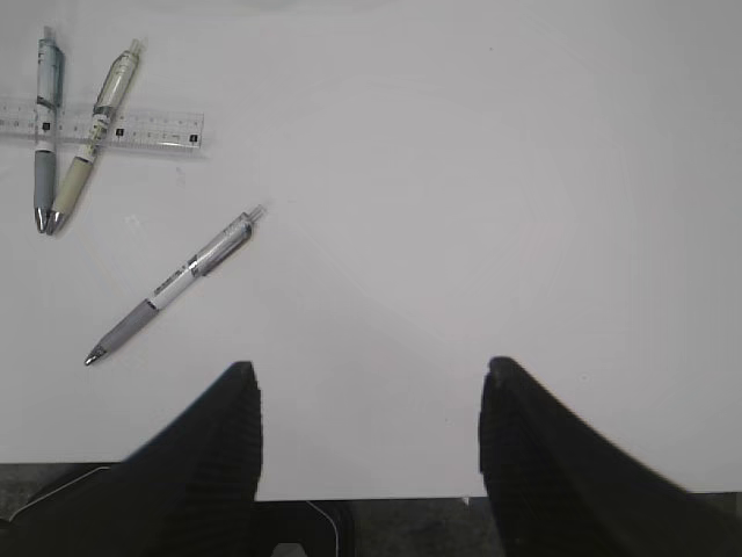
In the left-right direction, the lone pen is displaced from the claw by 12.1 centimeters left.
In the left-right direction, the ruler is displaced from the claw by 14.2 centimeters left.
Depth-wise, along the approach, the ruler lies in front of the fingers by 29.9 centimeters.
